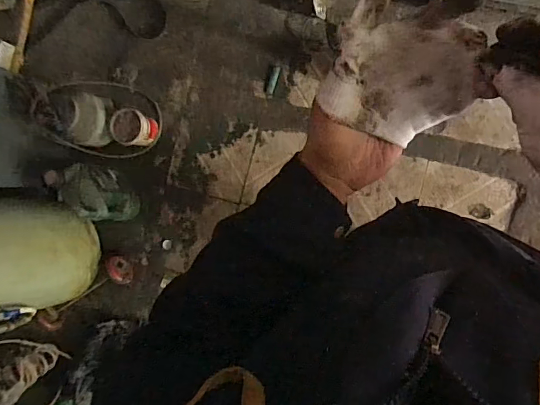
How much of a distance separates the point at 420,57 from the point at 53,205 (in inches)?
59.24

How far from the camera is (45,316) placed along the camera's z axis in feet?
5.701

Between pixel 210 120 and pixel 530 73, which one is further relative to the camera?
pixel 210 120

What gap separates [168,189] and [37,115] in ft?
1.636

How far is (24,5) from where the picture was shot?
1.827 m

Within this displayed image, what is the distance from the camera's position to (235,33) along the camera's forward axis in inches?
64.78

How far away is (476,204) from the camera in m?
1.377

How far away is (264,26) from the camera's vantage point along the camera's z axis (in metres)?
1.629

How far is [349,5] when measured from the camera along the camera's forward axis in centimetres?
154.5

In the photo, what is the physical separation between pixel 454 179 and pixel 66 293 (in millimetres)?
1458

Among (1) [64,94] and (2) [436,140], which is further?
(1) [64,94]

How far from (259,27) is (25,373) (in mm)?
1538

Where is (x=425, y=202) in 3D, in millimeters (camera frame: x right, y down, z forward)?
(534, -2, 1424)

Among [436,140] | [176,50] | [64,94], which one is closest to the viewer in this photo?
[436,140]

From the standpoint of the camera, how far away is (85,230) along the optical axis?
1685 mm

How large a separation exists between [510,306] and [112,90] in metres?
1.666

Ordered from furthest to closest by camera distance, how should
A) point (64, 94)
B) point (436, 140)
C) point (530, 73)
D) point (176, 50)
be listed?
point (176, 50) → point (64, 94) → point (436, 140) → point (530, 73)

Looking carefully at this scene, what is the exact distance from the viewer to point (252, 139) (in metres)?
1.617

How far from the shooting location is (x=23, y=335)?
1.719m

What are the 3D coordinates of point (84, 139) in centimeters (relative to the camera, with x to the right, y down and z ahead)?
(-62.6, -22.0, 162.7)

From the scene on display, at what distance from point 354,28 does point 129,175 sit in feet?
4.990

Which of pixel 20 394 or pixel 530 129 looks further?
pixel 20 394

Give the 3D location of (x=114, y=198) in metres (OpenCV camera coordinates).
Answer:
(-0.556, -0.019, 1.713)
